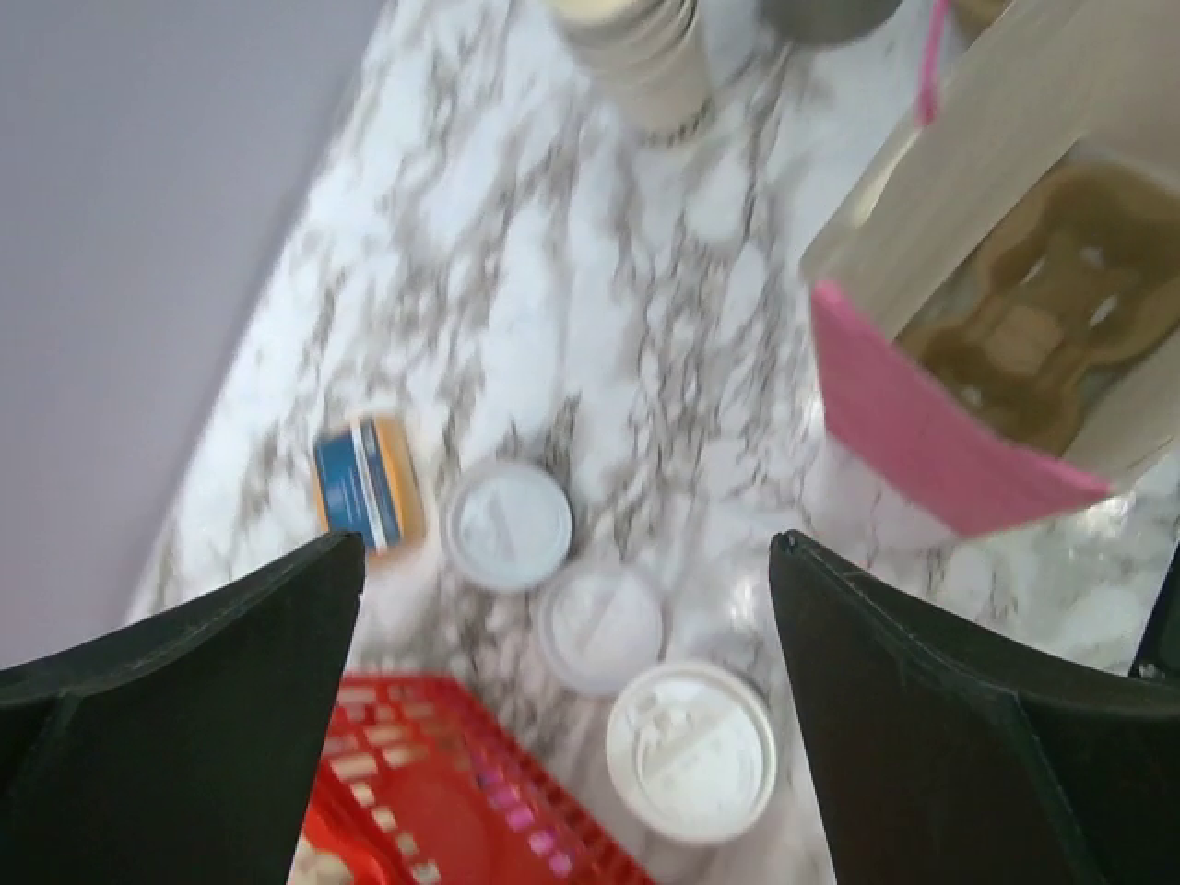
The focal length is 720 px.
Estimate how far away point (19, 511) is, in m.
0.541
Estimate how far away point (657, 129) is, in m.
0.507
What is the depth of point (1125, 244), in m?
0.414
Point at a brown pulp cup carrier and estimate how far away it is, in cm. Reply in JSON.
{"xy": [1075, 275], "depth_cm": 43.1}
